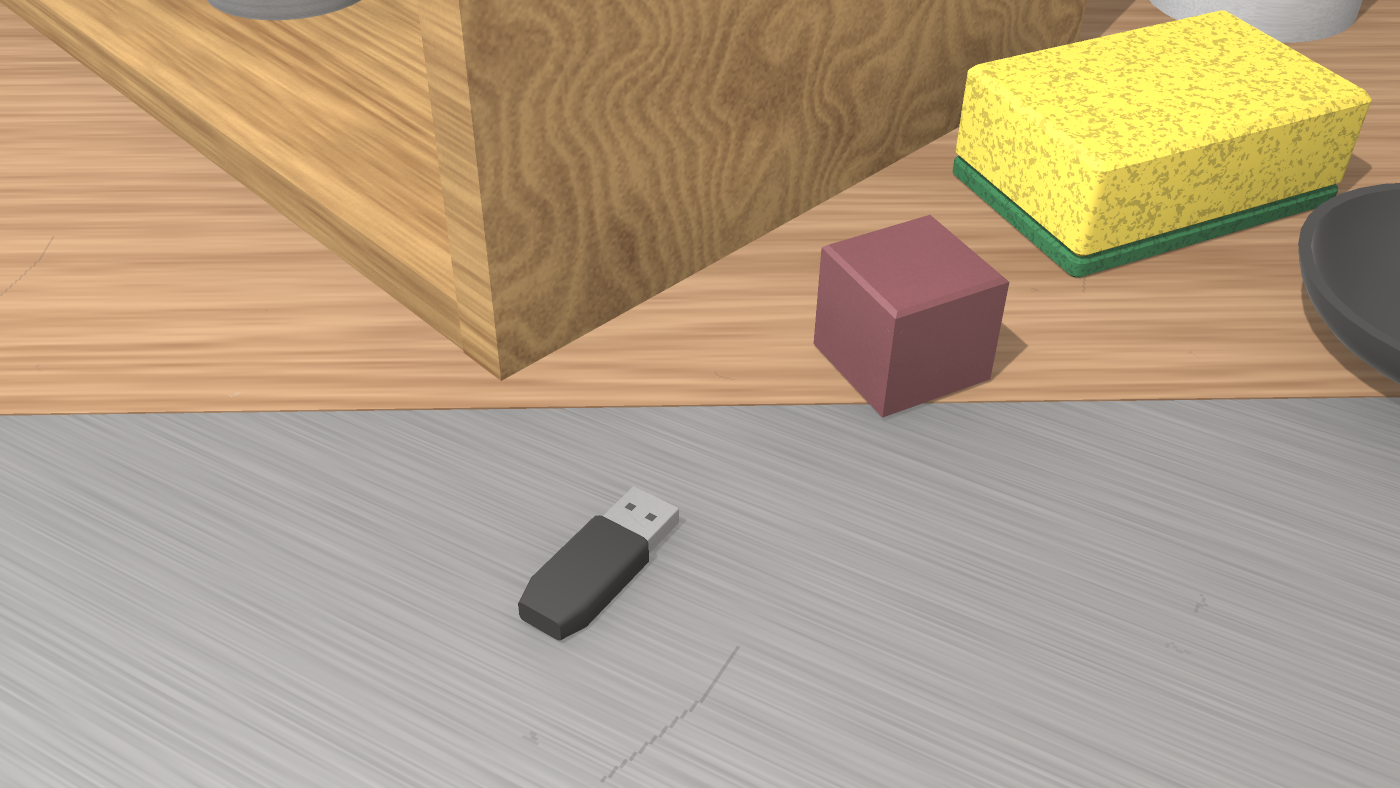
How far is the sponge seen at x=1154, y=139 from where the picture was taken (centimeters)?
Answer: 34.1 cm
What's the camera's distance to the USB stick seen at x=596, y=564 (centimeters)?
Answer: 26.7 cm
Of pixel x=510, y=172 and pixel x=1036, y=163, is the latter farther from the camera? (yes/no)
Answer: yes
